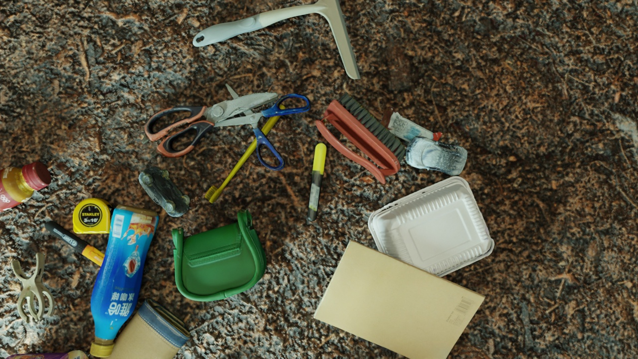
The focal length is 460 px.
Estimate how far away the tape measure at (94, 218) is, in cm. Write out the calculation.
Edge pixels: (72, 215), (110, 215)
Physical size across the line of sight ~ 5.9 cm
Size in the image = 110 - 72 = 38 px
Distance from the camera = focal length * physical size / size in the image = 460 * 5.9 / 38 = 71.4 cm
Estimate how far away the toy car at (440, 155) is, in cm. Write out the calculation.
Edge pixels: (405, 149), (465, 163)
Physical size across the line of sight ~ 9.4 cm
Size in the image = sqrt((465 - 405)**2 + (163 - 149)**2) = 62 px
Distance from the camera = focal length * physical size / size in the image = 460 * 9.4 / 62 = 69.7 cm
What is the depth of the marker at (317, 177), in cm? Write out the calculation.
Edge pixels: (321, 143), (311, 221)
Physical size across the line of sight ~ 12.4 cm
Size in the image = sqrt((321 - 311)**2 + (221 - 143)**2) = 79 px
Distance from the camera = focal length * physical size / size in the image = 460 * 12.4 / 79 = 72.2 cm
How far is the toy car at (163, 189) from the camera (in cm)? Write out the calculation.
Edge pixels: (145, 168), (183, 214)
Physical size across the line of sight ~ 9.1 cm
Size in the image = sqrt((183 - 145)**2 + (214 - 168)**2) = 60 px
Distance from the camera = focal length * physical size / size in the image = 460 * 9.1 / 60 = 69.8 cm
